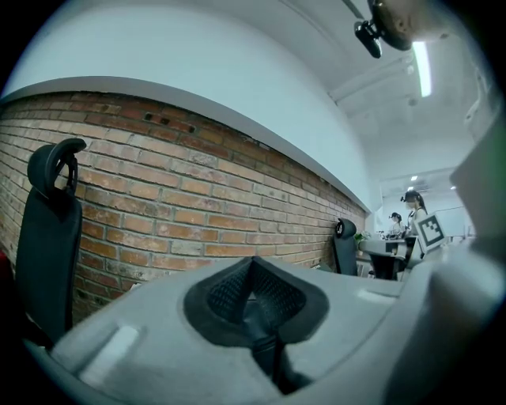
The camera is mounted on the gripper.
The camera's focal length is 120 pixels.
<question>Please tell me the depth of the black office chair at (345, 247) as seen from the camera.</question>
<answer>836 mm</answer>
